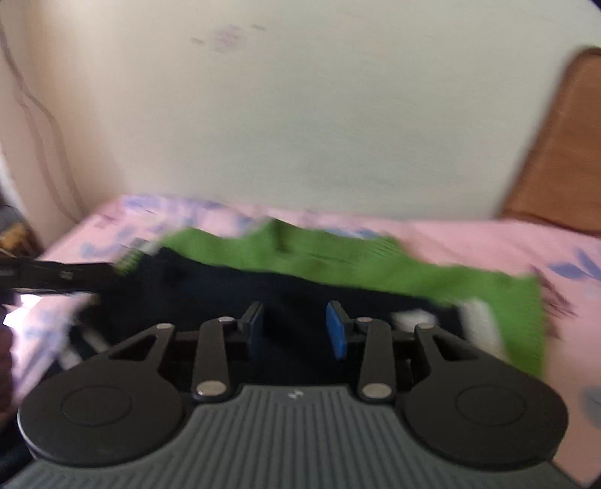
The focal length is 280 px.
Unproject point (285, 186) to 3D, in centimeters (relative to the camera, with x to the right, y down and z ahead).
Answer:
(-1.0, -6.7, 33.4)

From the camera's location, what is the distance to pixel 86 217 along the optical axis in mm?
603

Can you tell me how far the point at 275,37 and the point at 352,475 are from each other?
31.2 cm

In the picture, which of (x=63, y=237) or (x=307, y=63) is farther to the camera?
(x=63, y=237)

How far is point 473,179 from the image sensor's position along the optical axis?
0.754ft

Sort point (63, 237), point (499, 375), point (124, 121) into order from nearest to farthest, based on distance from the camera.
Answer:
point (499, 375) → point (124, 121) → point (63, 237)

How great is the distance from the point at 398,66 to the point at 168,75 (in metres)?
0.286

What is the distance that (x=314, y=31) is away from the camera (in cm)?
20.9

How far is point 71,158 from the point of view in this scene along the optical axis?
0.533 m

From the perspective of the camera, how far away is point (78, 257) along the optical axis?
377 mm

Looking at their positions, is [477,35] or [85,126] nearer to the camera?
[477,35]

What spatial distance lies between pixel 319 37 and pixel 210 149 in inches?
8.06

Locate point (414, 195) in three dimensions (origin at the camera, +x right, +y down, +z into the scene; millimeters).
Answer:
(126, -49, 270)

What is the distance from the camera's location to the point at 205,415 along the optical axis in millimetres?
47

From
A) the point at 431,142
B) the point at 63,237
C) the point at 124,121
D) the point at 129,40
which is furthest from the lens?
the point at 63,237

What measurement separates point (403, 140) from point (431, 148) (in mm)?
29

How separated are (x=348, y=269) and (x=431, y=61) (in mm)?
199

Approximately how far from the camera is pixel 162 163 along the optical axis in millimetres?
404

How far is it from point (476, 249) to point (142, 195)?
0.542 meters

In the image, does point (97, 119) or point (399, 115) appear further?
point (97, 119)

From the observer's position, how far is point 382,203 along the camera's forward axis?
293mm

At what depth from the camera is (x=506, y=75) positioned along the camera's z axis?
15.7 cm

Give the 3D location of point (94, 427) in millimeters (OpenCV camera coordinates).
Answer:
(-40, 37, 35)
